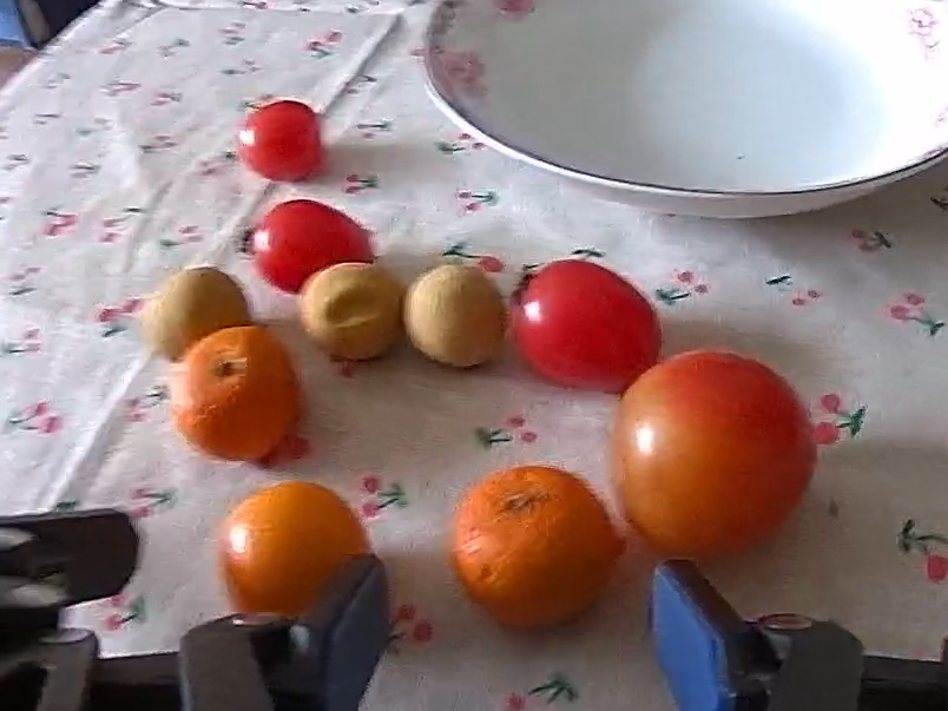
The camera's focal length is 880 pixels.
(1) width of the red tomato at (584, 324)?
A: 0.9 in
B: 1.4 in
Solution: B
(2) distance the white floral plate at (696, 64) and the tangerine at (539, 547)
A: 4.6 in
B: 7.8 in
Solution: B
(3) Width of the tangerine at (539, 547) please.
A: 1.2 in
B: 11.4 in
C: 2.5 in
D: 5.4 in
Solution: A
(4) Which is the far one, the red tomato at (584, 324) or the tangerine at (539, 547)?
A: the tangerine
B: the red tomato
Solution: B
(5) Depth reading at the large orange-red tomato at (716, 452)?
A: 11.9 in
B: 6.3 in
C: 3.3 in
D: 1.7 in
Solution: B
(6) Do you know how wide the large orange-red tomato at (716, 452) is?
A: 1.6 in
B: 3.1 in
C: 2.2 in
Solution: A
